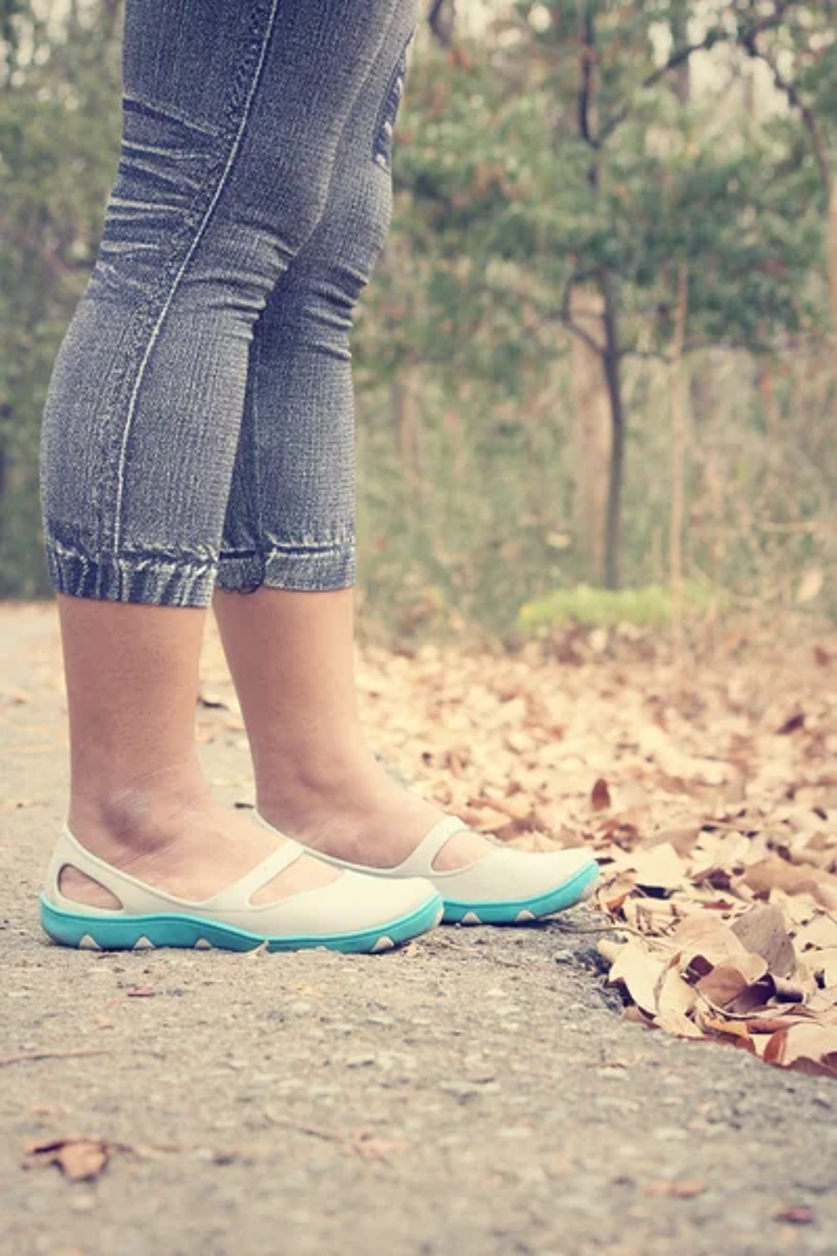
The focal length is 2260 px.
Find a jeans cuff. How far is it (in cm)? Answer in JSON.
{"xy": [130, 576], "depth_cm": 138.5}
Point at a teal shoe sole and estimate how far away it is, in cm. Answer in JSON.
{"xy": [220, 934], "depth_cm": 143.3}
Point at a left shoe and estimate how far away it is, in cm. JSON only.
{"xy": [490, 880], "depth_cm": 155.8}
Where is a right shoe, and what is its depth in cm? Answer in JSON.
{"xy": [237, 913], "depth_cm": 142.8}
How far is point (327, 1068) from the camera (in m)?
1.206
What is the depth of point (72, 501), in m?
1.396
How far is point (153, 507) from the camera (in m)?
1.392
